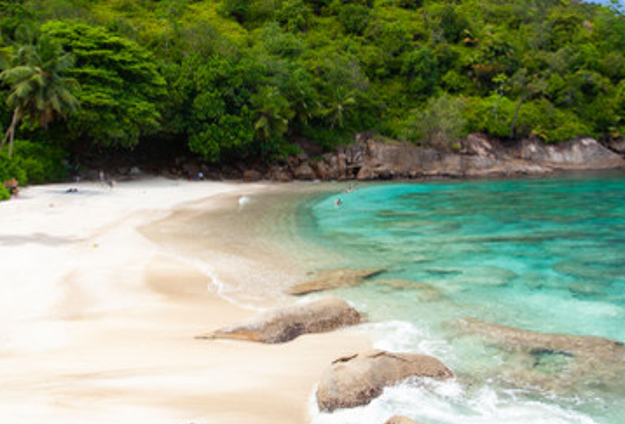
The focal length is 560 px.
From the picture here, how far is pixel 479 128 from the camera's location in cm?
6458

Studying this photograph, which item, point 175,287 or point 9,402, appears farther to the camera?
point 175,287

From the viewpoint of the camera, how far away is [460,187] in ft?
160

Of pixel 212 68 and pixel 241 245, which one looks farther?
pixel 212 68

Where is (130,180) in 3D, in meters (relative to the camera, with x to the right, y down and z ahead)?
(-15.99, -2.79, 48.15)

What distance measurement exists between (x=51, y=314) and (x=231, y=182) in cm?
3941

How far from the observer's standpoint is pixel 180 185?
150ft

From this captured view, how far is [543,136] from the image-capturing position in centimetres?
6565

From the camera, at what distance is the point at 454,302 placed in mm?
14756

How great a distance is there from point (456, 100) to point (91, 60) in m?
39.3

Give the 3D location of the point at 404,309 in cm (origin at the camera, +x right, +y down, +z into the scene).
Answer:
(222, 238, 1411)

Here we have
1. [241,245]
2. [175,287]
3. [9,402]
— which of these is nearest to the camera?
[9,402]

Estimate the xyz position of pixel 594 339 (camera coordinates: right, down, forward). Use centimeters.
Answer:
(582, 262, 1218)

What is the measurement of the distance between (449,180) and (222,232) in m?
37.0

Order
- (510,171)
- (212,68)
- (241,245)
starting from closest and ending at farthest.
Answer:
(241,245)
(212,68)
(510,171)

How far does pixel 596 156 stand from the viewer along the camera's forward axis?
222 feet

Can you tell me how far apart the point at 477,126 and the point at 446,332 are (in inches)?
2193

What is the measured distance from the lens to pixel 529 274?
1811 cm

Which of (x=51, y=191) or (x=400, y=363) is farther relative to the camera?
(x=51, y=191)

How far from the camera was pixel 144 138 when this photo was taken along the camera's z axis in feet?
171

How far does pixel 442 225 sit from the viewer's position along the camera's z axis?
2779 centimetres

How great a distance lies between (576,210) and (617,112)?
4380 cm

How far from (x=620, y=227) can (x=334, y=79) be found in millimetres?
38587
